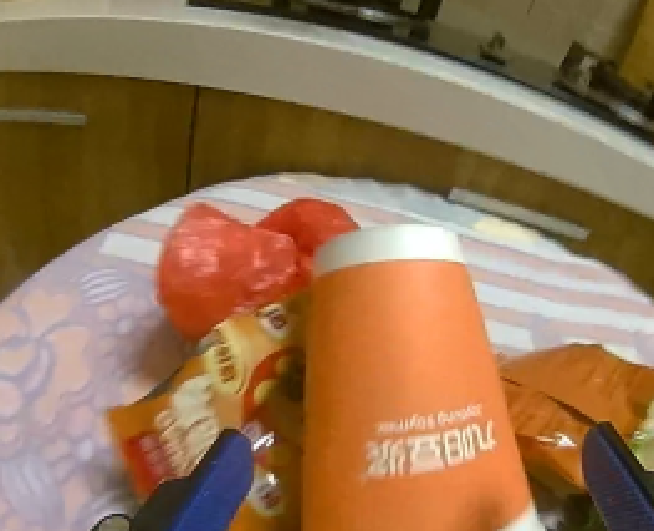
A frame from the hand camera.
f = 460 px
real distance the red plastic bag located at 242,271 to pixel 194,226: 2.5cm
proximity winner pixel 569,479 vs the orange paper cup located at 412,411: The orange paper cup located at 412,411
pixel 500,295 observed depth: 29.0cm
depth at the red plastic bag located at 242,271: 17.0cm
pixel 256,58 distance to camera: 31.5cm
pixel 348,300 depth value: 13.3cm
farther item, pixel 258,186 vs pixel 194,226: Pixel 258,186
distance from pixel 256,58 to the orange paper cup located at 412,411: 28.8cm
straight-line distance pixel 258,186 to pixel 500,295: 18.6cm
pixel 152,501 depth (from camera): 7.9cm
